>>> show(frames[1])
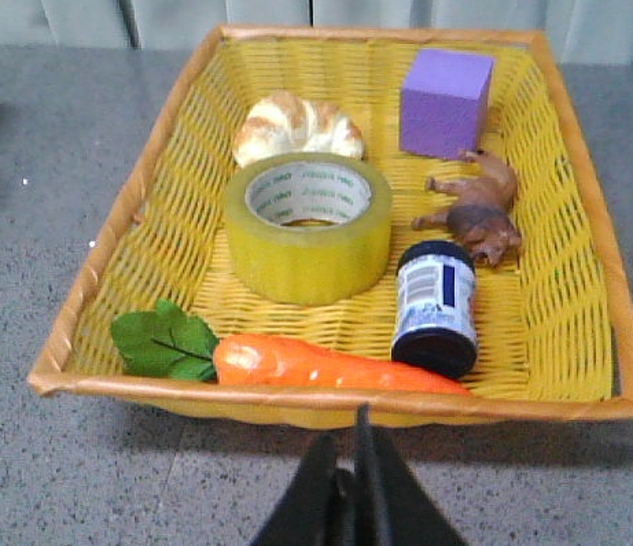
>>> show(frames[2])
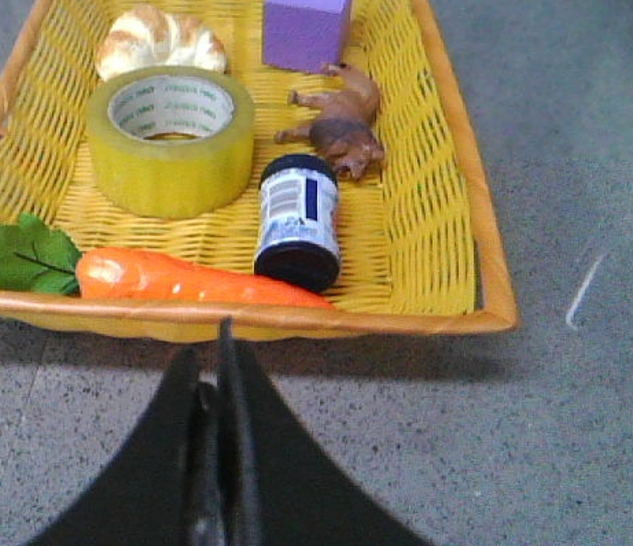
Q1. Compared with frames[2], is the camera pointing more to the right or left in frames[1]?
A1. left

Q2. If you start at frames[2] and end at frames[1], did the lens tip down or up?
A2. up

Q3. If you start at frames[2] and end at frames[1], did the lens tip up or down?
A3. up

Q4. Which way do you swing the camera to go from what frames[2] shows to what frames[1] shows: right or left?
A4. left

